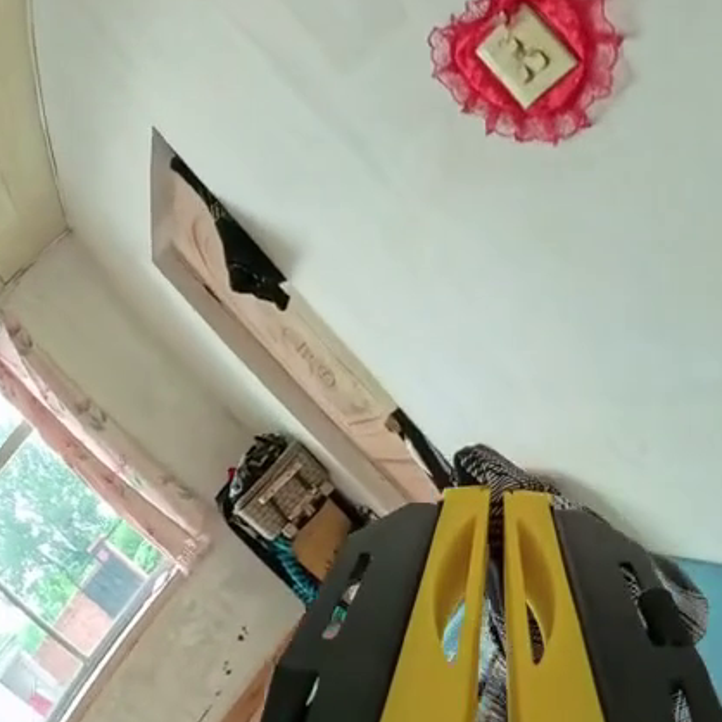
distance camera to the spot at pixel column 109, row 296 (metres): 3.09
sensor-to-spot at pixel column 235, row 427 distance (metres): 3.20
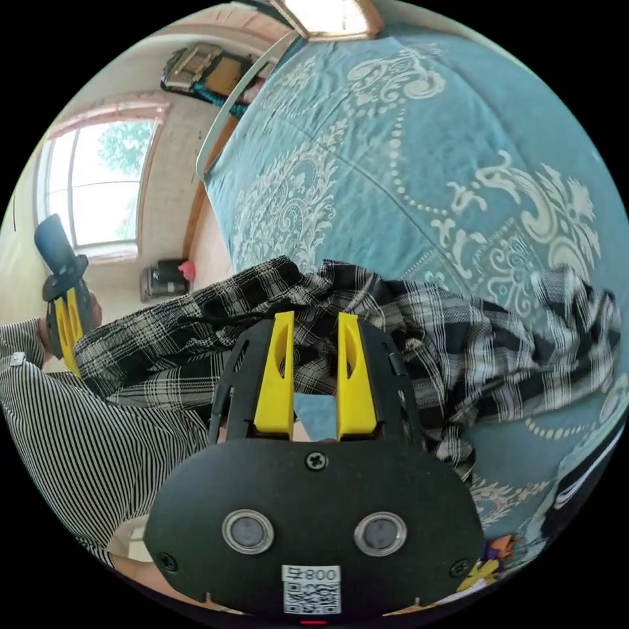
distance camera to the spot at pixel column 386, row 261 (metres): 0.23
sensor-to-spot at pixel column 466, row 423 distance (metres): 0.17
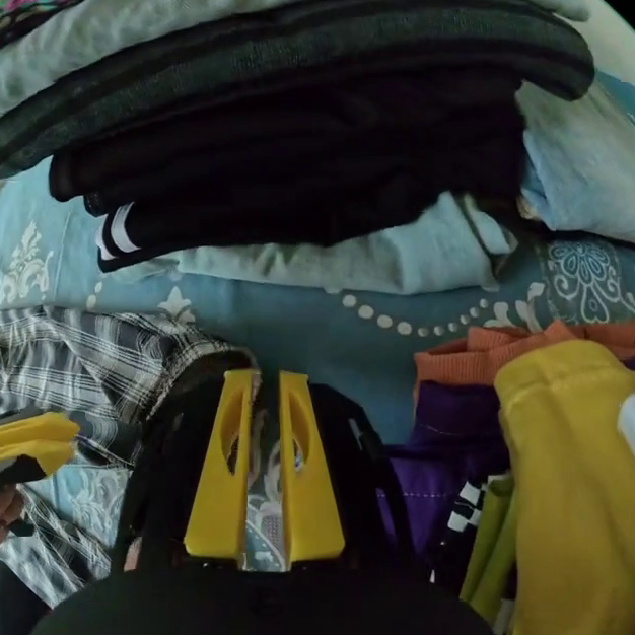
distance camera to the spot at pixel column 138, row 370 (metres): 0.21
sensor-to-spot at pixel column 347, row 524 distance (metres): 0.06
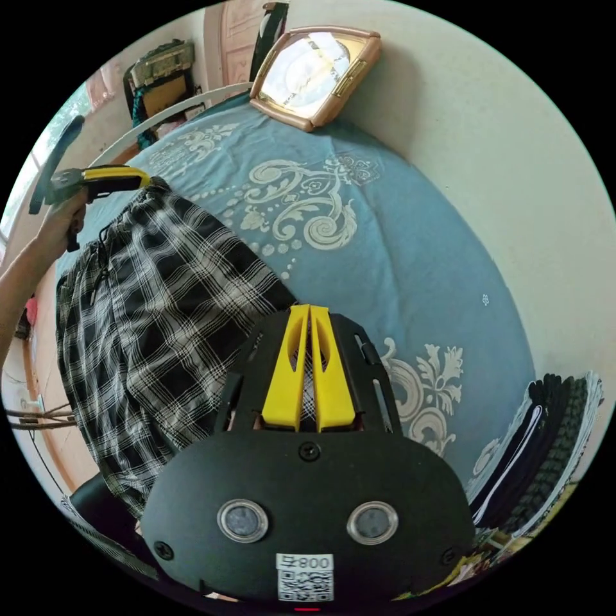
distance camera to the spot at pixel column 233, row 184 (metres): 0.25
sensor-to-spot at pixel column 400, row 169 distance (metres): 0.29
